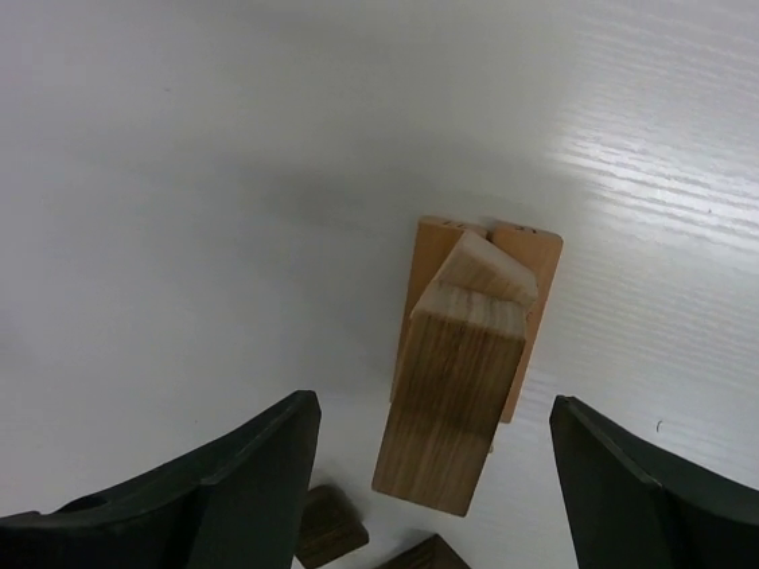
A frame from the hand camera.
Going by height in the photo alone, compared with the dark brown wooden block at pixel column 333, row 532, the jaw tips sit higher.
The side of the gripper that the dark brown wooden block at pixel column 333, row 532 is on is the left.
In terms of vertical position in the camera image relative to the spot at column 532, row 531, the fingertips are further up.
